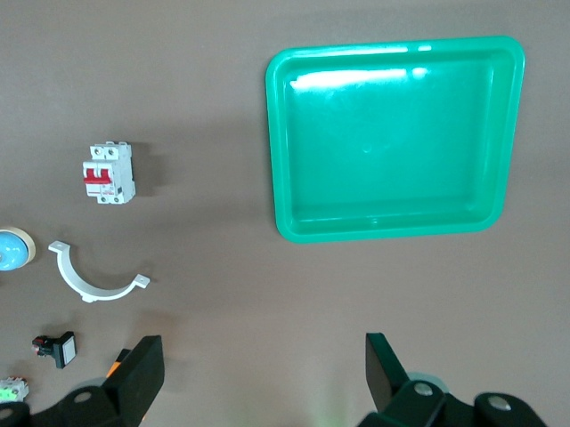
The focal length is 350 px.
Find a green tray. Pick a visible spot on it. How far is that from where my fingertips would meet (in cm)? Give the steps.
Where the fingertips would meet: pixel (264, 340), depth ≈ 16.4 cm
Green tray: pixel (392, 143), depth ≈ 49.1 cm
Ahead = object depth - fingertip depth = 49.1 - 16.4 = 32.7 cm
Right of the fingertips ≈ 16.1 cm
Down from the fingertips ≈ -16.2 cm
Distance = √(ahead² + right² + down²) = √(32.7² + 16.1² + (-16.2)²) = 39.9 cm
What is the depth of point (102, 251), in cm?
53.3
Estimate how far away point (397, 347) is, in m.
0.609
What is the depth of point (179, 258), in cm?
54.0
